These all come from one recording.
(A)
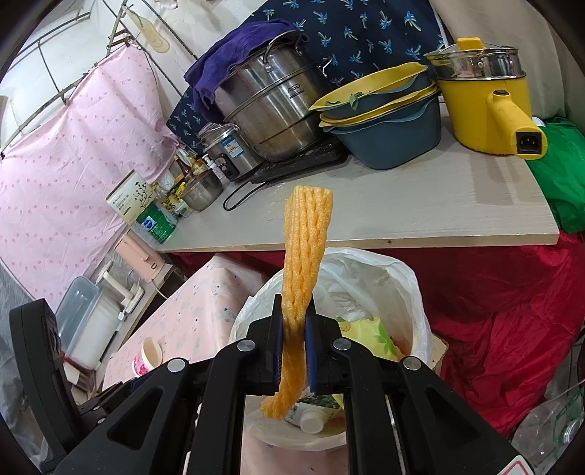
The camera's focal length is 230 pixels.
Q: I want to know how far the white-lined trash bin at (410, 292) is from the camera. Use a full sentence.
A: By my estimate, the white-lined trash bin at (410, 292) is 19.0 centimetres from the camera.
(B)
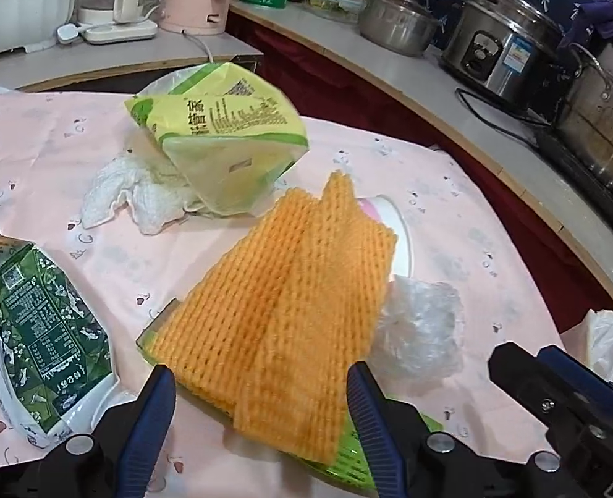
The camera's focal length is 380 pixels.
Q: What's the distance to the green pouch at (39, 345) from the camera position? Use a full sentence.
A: By my estimate, the green pouch at (39, 345) is 15.6 centimetres from the camera.
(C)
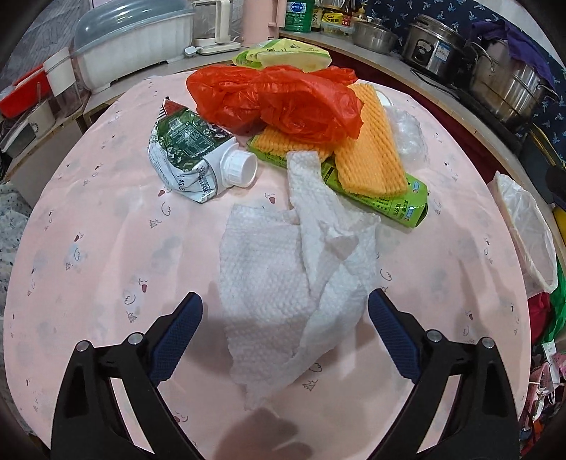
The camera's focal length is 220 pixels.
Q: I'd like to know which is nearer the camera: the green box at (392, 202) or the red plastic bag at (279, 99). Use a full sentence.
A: Out of the green box at (392, 202) and the red plastic bag at (279, 99), closest to the camera is the red plastic bag.
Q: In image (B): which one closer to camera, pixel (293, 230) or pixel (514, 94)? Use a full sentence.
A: Measured from the camera, the closer of pixel (293, 230) and pixel (514, 94) is pixel (293, 230).
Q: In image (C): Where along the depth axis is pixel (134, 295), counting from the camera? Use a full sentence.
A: Looking through the camera, pixel (134, 295) is about 12.1 centimetres away.
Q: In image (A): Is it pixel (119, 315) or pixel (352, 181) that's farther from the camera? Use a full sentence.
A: Of the two, pixel (119, 315) and pixel (352, 181), the farther is pixel (119, 315).
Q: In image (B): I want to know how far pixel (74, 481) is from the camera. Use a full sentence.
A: Pixel (74, 481) is at a depth of 5.4 centimetres.
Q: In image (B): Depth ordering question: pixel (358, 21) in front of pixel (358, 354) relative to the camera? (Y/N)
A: N
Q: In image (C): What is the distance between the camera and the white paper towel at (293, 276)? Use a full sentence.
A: In camera coordinates, the white paper towel at (293, 276) has a depth of 13.8 centimetres.
